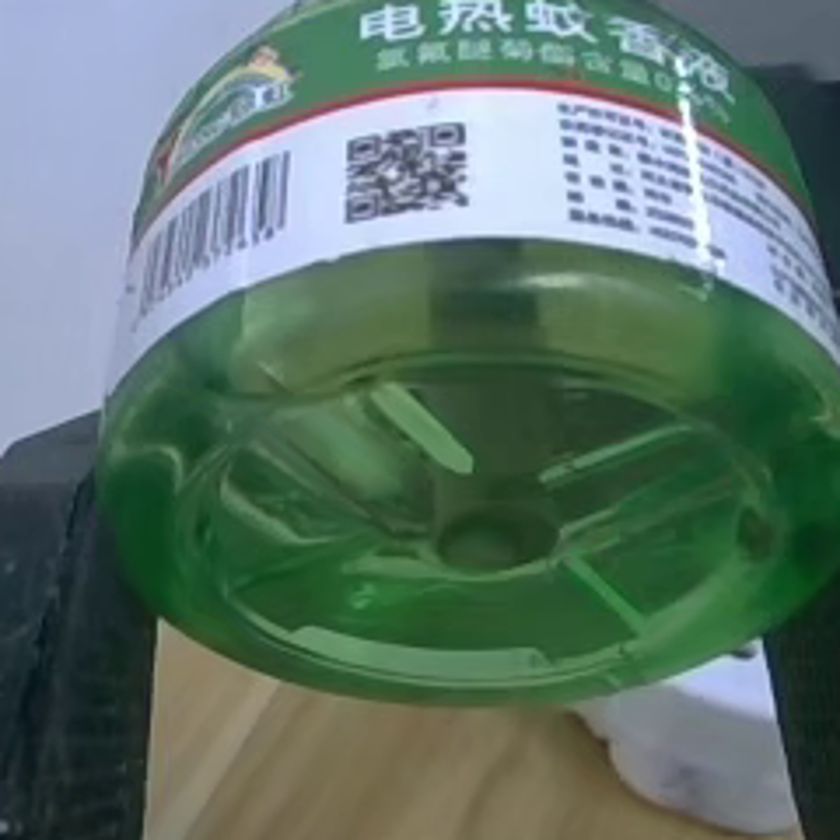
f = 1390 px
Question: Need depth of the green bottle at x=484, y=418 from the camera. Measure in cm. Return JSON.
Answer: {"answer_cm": 7.1}

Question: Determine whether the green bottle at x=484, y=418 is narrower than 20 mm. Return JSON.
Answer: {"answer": false}

